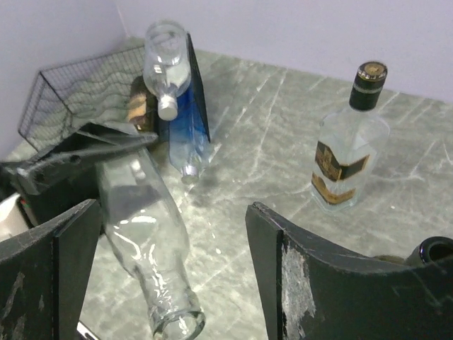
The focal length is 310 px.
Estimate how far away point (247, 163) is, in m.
0.625
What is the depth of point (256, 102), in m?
0.715
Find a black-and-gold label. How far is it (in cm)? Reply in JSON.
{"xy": [337, 171], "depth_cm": 42.1}
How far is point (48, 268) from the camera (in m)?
0.093
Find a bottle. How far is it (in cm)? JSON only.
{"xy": [355, 130], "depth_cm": 37.2}
